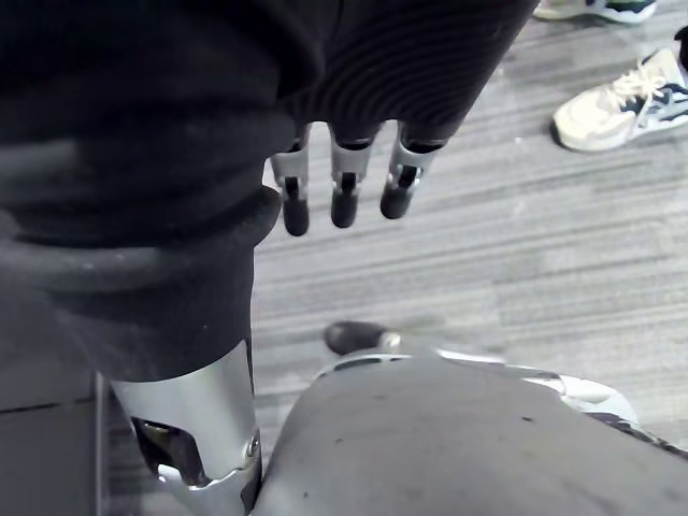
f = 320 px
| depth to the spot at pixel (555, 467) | 6.5 cm. |
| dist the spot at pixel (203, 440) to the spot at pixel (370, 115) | 9.1 cm. |
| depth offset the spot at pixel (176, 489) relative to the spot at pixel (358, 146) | -4.9 cm. |
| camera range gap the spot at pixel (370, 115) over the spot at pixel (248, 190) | 3.1 cm. |
